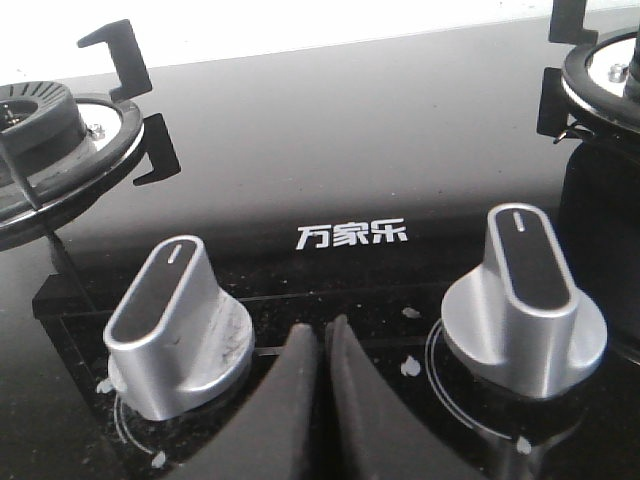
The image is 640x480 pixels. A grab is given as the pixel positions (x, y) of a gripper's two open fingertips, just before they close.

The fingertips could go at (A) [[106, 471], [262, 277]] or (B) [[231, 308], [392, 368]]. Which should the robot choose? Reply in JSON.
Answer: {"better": "A", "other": "finger_hits_object"}

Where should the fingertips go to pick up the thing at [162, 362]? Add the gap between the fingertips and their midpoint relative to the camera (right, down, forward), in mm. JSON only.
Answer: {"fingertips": [[68, 386], [301, 320]], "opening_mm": 75, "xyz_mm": [-43, 43, 161]}

